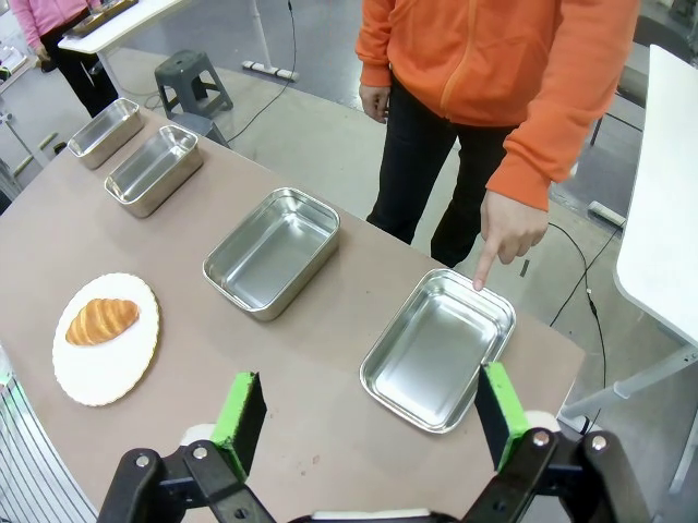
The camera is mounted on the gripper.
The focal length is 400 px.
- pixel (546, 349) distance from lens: 47.0 centimeters
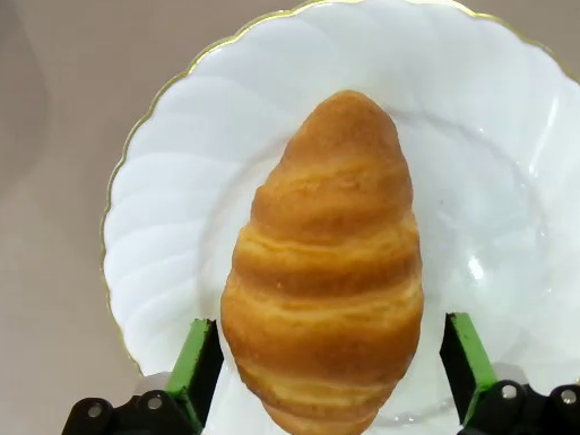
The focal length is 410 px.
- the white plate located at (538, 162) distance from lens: 12.5 centimeters
